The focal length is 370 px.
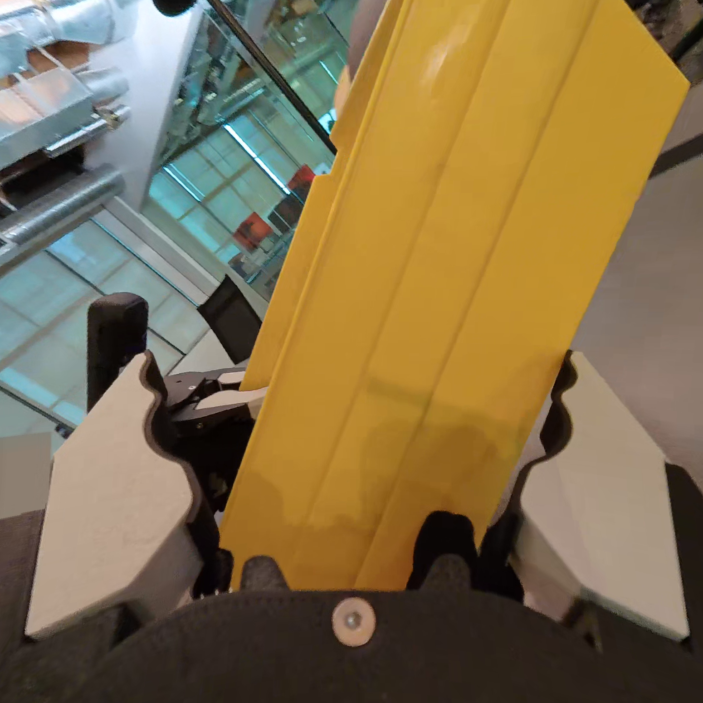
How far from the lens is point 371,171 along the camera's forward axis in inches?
4.11

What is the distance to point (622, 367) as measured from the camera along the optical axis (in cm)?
26.1

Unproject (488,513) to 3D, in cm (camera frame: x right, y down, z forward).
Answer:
(5.1, 6.0, 13.1)

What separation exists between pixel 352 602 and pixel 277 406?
0.07 m

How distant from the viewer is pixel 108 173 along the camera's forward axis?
4.50 metres

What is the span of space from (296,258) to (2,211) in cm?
539.6

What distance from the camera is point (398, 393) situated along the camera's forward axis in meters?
0.12

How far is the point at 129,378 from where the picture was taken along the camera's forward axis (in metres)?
0.10

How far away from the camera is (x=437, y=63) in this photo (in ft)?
0.34

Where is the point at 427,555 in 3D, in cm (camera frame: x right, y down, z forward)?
(2.7, 7.1, 12.3)

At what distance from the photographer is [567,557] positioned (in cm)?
5.9

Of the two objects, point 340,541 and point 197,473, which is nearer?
point 340,541

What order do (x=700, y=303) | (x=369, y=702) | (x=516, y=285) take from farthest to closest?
(x=700, y=303), (x=516, y=285), (x=369, y=702)

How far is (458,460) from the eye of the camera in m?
0.12

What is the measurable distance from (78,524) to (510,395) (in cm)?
12.0

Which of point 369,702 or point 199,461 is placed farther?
point 199,461

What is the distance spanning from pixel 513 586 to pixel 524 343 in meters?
0.11

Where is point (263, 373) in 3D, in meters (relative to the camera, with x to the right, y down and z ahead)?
(-0.071, 0.019, 0.297)

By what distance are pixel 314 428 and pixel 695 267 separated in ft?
1.08

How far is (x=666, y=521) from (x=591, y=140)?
0.11 metres

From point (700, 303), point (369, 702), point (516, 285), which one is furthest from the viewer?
point (700, 303)

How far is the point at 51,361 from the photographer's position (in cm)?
442.9
